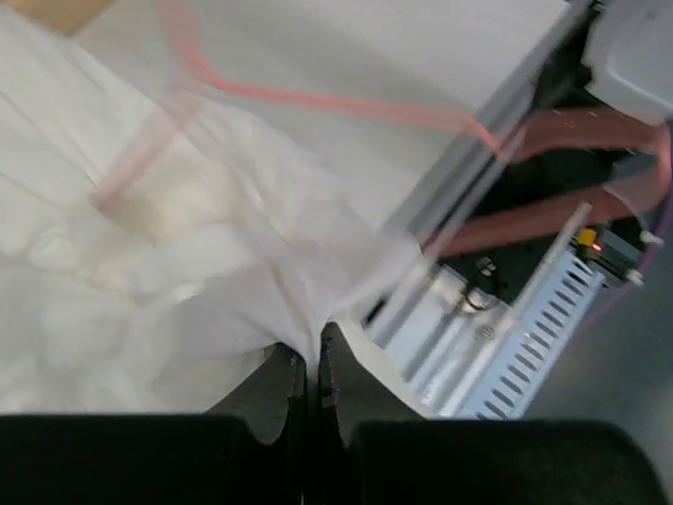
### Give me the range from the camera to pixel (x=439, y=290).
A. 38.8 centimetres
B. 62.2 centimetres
A

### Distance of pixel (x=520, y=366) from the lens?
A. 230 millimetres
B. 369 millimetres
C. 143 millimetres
B

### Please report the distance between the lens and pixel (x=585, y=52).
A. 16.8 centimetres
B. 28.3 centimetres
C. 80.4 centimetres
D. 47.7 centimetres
B

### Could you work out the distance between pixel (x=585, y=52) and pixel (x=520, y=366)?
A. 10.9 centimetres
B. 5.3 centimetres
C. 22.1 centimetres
C

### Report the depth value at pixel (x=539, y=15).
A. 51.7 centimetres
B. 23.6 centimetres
A

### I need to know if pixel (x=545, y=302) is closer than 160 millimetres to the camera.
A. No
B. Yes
A

